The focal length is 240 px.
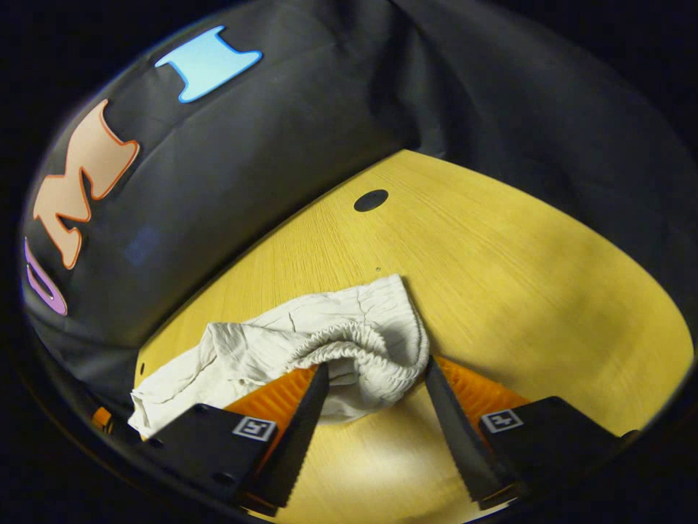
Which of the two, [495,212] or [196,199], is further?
[196,199]

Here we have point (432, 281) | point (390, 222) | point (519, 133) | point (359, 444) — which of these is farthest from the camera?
point (519, 133)

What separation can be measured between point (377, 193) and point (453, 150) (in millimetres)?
317

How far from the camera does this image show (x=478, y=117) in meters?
0.41

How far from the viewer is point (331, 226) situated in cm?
34.4

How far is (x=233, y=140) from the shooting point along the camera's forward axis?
1.087 ft

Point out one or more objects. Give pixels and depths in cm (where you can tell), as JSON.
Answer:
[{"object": "bunched elastic waist", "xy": [355, 346]}, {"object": "yellow wooden counter", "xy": [544, 276], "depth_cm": 13.8}]

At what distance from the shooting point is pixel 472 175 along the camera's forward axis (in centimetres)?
27.1

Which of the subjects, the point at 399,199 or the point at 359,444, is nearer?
the point at 359,444

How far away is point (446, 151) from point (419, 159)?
17.5 cm

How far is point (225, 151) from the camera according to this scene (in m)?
0.34

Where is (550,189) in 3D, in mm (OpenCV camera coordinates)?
(474, -204, 376)

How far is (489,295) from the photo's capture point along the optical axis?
0.515 ft

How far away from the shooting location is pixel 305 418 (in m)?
0.08

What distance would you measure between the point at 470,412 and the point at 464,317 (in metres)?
0.10

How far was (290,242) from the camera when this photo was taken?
1.232ft

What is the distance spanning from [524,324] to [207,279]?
0.57 meters

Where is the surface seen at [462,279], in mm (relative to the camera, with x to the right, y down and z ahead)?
(95, 17, 180)
